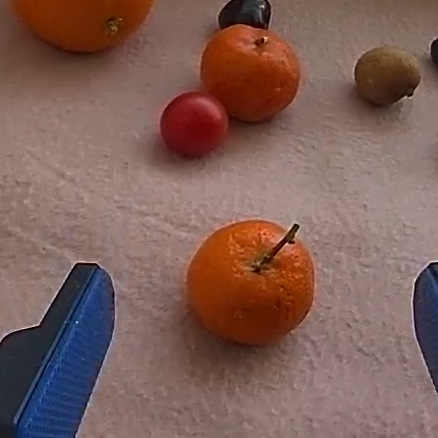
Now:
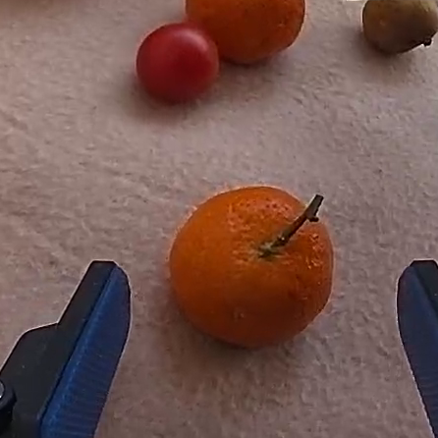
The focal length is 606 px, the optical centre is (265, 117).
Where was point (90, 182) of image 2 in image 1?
[126, 221]
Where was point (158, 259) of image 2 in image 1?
[179, 280]
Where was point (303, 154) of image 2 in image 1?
[300, 194]
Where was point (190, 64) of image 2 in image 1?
[203, 125]
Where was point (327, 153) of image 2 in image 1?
[320, 193]
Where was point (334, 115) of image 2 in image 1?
[327, 161]
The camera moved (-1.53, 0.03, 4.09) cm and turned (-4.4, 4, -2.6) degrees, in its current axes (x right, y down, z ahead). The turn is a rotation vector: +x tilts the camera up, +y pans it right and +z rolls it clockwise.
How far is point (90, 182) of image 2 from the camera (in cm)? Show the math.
Match in image 1: (126, 221)
Lens distortion: too large to triangulate
Estimated depth ≈ 15.1 cm
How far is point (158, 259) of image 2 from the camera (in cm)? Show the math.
Match in image 1: (179, 280)
Lens distortion: too large to triangulate
Estimated depth ≈ 14.3 cm
